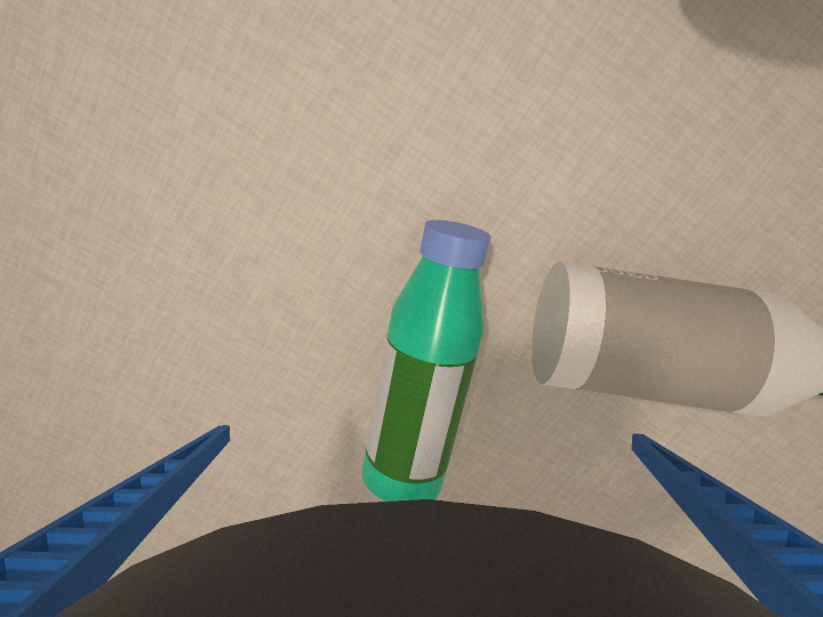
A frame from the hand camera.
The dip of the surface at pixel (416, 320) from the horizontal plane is 35 deg.
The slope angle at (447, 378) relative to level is 23 deg.
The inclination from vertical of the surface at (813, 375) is 60 deg.
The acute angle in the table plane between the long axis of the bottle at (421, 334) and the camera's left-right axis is 79 deg.
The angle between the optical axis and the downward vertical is 22 deg.
